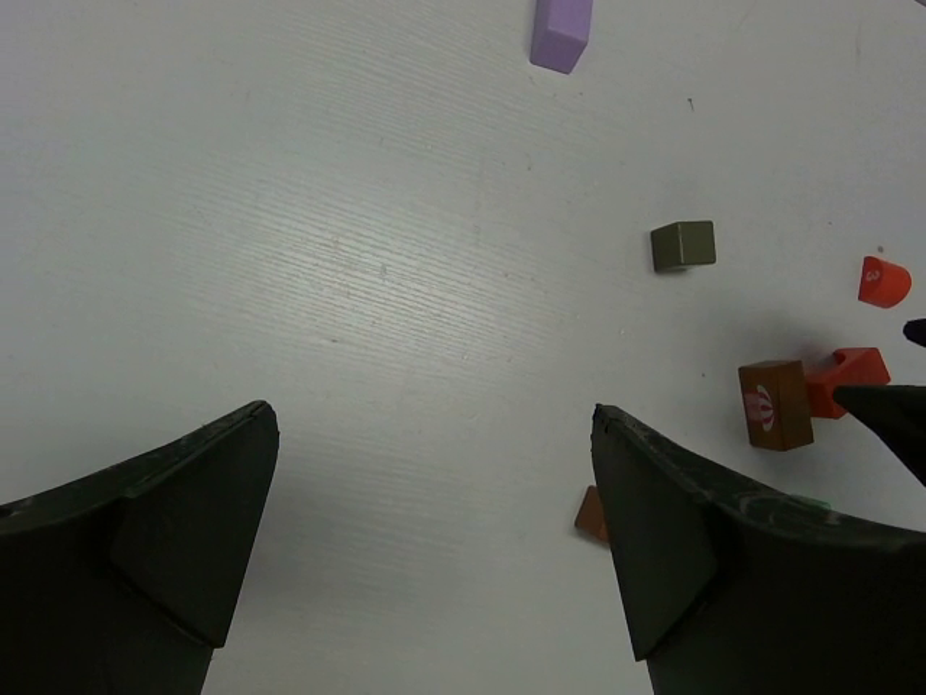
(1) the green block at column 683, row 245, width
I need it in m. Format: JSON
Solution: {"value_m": 0.038}
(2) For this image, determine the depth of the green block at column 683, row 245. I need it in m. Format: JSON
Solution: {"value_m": 0.371}
